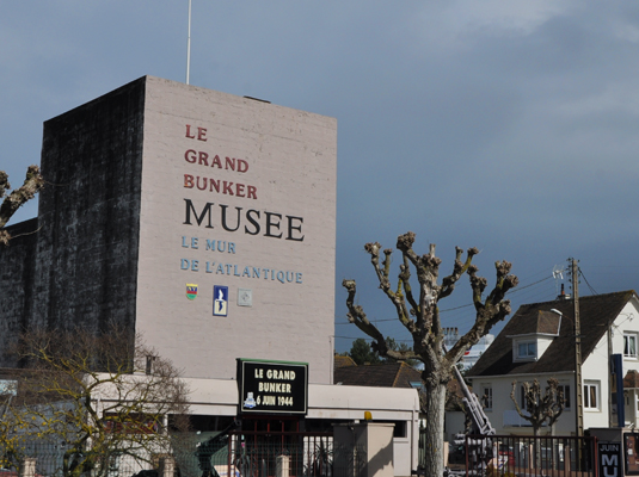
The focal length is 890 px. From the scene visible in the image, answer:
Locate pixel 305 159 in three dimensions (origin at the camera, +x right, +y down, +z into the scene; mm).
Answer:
(-750, -4182, 47120)

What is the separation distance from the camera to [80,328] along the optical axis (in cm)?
4380

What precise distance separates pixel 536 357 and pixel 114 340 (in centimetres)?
3002

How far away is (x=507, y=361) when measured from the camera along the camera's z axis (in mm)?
59984

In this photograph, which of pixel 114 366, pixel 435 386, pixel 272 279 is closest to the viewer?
pixel 435 386

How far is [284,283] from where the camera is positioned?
45433mm

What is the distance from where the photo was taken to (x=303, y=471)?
1647cm

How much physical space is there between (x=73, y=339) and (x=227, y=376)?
737 centimetres

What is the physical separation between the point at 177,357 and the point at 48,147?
15453 mm

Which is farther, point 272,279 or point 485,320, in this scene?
point 272,279

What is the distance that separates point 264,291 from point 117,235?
7.64m

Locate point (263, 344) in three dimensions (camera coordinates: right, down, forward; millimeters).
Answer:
(-2787, 5255, 44392)

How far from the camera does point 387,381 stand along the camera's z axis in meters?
61.9

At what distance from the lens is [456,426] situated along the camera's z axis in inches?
2566

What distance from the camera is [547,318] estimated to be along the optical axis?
58.9 meters

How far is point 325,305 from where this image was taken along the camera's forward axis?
4684 centimetres

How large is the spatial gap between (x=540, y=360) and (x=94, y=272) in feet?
96.4

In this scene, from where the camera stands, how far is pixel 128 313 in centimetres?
4099

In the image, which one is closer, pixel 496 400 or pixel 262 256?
pixel 262 256

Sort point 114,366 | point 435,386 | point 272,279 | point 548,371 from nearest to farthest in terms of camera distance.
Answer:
1. point 435,386
2. point 114,366
3. point 272,279
4. point 548,371

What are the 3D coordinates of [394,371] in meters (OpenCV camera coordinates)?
(5.30, 9.38, 62.60)

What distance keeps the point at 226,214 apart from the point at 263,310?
16.9 ft
